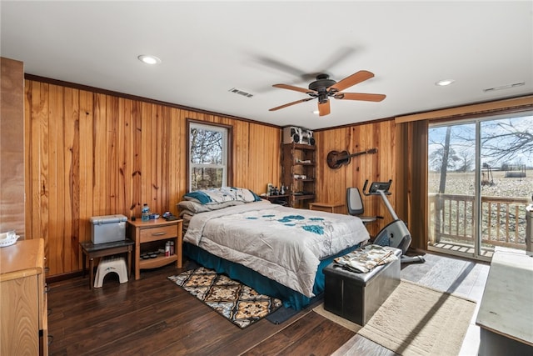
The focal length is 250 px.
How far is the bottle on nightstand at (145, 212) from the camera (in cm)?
327.9
